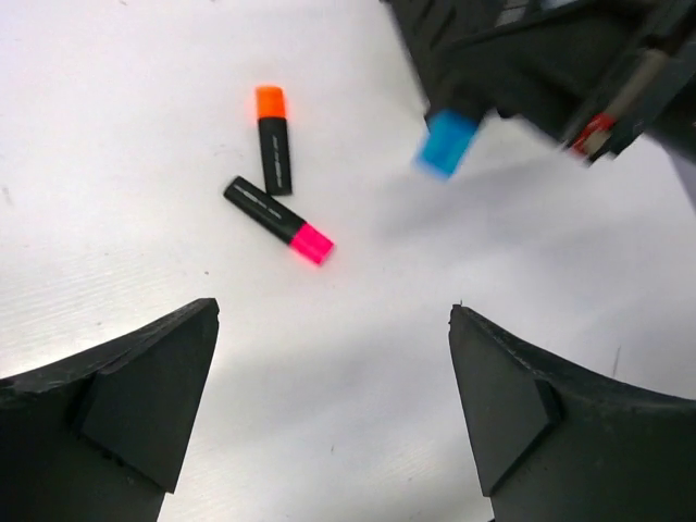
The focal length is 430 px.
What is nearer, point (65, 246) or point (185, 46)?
point (65, 246)

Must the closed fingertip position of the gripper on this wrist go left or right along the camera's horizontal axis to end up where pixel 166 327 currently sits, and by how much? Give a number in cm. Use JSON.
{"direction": "left", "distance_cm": 4.2}

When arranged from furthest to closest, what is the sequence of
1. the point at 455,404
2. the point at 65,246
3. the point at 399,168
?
1. the point at 399,168
2. the point at 455,404
3. the point at 65,246

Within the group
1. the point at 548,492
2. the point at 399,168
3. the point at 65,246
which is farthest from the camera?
the point at 399,168

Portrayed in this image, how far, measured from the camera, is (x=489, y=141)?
0.47m

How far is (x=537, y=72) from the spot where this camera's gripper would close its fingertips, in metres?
0.16

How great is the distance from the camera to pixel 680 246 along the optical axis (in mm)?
522

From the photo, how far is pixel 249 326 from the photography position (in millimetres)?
352

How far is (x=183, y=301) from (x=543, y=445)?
314mm

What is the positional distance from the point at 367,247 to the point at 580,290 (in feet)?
0.81

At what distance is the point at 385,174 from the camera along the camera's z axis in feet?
1.40

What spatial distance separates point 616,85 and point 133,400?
8.41 inches

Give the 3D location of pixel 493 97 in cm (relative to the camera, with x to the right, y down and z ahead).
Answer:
(7.4, -8.6, 21.8)

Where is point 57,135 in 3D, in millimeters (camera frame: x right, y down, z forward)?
(-238, -106, 345)

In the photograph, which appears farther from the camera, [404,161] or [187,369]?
[404,161]

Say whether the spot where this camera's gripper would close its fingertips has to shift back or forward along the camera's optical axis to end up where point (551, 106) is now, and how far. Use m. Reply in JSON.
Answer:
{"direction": "forward", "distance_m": 0.058}

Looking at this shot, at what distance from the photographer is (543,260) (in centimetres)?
45.5

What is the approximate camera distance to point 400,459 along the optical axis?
1.183 feet

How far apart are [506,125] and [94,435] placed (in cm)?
50.6

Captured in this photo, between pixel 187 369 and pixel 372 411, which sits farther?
pixel 372 411

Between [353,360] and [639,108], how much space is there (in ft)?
0.89

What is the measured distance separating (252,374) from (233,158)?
0.626 feet

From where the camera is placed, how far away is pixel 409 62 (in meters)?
0.47

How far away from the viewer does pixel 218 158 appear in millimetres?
380

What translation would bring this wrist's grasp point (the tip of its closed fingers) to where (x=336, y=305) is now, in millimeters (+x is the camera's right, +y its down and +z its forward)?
(-4, 19, 228)

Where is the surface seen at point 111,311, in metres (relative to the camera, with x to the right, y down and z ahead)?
(-0.181, 0.036, 0.325)

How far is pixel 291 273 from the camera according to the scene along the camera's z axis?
0.37 meters
